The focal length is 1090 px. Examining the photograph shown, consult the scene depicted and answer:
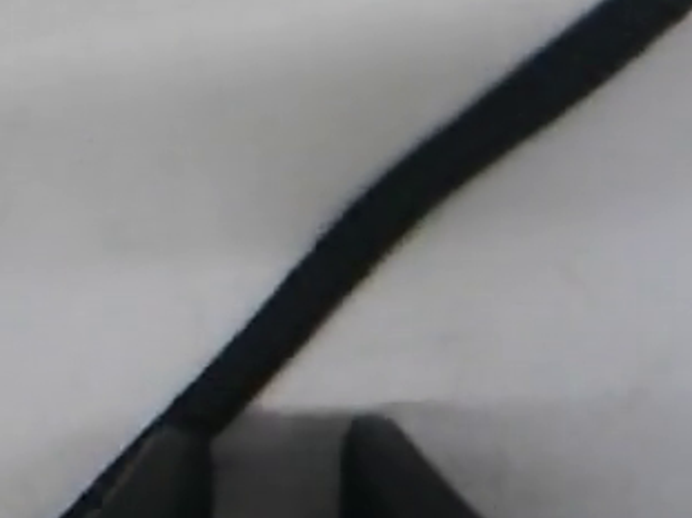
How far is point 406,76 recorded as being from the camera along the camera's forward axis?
125 mm

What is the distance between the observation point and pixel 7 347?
0.421 ft

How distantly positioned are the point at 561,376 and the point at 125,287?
0.051 metres

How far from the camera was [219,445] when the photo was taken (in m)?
0.127

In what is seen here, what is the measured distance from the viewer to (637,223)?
0.124m

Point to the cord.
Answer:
[537,76]

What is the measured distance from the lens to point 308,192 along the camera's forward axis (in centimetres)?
12.6

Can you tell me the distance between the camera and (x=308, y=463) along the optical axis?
4.98 inches

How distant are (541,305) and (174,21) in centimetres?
5.3

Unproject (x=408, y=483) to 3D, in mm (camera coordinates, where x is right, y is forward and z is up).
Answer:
(6, 101, -20)

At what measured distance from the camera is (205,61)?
12.6 centimetres

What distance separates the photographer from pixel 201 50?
0.126 meters

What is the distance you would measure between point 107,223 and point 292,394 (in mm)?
30

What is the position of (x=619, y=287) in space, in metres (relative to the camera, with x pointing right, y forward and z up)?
(0.030, 0.124, -0.003)
